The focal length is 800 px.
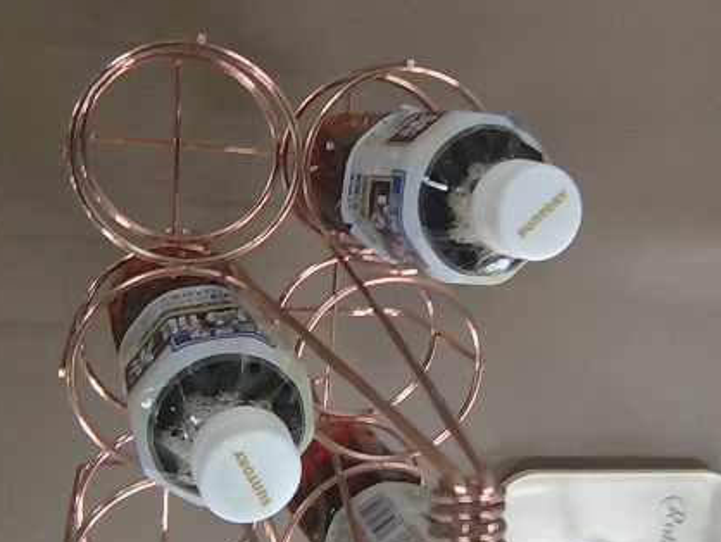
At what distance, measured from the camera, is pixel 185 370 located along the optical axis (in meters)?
0.290

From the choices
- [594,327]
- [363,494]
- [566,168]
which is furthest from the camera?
[594,327]

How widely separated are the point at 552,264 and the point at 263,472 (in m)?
0.349

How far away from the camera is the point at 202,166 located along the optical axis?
0.504 m

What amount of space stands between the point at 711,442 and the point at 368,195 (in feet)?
1.430

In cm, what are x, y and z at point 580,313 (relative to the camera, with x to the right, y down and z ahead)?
(16.0, 3.1, 57.6)

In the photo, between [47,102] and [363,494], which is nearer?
[363,494]

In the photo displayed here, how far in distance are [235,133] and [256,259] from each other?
0.267 feet

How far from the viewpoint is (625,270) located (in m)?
0.573

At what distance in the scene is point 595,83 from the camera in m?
0.532

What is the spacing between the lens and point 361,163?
0.351 metres

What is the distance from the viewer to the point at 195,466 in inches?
10.46

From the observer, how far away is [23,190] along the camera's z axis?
489 millimetres

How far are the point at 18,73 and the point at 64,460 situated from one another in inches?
9.72

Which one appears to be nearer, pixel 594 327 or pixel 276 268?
pixel 276 268

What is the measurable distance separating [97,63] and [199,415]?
0.919 ft

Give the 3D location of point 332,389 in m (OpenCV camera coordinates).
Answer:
(-0.019, 0.081, 0.553)

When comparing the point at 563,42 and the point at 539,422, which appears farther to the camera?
the point at 539,422

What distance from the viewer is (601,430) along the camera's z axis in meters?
0.606

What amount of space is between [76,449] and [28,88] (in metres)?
0.232

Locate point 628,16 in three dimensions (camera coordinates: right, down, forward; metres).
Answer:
(0.177, -0.168, 0.523)

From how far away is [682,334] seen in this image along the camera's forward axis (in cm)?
59.5

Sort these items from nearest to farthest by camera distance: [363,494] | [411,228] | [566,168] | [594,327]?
1. [411,228]
2. [363,494]
3. [566,168]
4. [594,327]
